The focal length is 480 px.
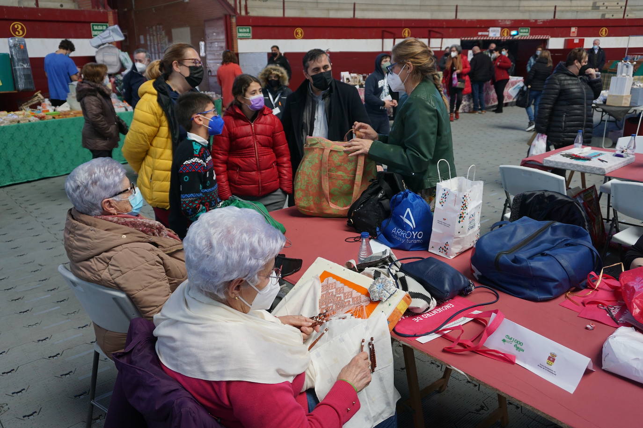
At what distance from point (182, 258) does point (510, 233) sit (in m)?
1.42

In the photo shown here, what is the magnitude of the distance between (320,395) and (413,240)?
953 millimetres

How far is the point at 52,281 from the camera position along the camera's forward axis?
3832 millimetres

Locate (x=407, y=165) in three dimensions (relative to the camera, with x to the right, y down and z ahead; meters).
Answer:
(0.43, -0.24, 2.40)

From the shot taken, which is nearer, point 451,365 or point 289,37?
point 451,365

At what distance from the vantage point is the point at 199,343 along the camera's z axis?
1273 millimetres

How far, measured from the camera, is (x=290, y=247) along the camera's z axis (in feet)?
7.81

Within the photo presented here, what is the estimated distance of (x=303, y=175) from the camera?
2684 mm

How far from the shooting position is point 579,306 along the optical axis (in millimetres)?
1765

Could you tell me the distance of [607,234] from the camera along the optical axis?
3752 mm

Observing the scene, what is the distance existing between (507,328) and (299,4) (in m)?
14.7

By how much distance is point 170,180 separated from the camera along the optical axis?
3156 mm

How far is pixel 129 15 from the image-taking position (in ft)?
54.9

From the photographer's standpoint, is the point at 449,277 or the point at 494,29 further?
the point at 494,29

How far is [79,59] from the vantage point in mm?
10070

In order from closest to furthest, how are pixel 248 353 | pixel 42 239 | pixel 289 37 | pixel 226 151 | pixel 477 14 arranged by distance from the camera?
pixel 248 353
pixel 226 151
pixel 42 239
pixel 289 37
pixel 477 14

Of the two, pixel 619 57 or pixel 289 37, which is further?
pixel 619 57

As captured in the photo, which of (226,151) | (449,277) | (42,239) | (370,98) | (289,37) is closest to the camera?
(449,277)

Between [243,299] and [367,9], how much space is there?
51.0 ft

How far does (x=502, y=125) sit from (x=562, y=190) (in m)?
7.38

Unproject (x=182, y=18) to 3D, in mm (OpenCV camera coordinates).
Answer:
(-4086, -5735, 14086)

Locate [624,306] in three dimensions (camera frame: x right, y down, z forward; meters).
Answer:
(1.10, 0.33, 1.74)

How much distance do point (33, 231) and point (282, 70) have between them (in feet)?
10.8
